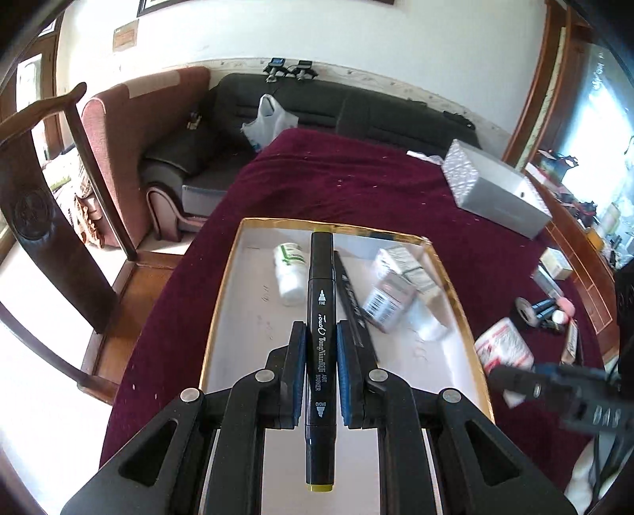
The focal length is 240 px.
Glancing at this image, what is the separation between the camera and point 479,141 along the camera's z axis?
1378 millimetres

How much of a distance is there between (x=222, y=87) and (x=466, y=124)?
5.260ft

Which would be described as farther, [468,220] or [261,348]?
[468,220]

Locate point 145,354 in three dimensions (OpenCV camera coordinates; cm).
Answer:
(-15.0, 7.4, 16.2)

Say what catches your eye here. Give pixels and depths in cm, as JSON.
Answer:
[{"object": "black marker", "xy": [321, 317], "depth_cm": 11.1}, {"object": "white bottle", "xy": [291, 273], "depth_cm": 21.9}, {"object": "dark sofa", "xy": [317, 107], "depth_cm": 116.6}, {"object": "maroon velvet cloth", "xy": [357, 178], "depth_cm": 44.1}, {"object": "silver box", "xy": [495, 189], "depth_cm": 39.4}, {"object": "slim black pen", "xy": [353, 301], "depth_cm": 23.0}]

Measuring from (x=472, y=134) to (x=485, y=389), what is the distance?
1.721 metres

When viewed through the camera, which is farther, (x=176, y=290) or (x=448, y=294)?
(x=448, y=294)

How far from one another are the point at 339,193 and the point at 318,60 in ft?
4.590

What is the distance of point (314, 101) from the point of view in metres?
1.149

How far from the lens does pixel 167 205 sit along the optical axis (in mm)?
1041

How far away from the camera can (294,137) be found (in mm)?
537

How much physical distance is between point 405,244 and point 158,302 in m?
0.278

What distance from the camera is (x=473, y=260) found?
34.5 centimetres

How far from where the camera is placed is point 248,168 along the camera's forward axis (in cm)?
38.9

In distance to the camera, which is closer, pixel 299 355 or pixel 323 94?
pixel 299 355

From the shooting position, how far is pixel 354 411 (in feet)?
0.214

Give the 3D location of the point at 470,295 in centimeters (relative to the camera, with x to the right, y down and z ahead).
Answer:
(21.2, 3.8, 29.0)

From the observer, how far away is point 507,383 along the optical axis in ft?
0.350
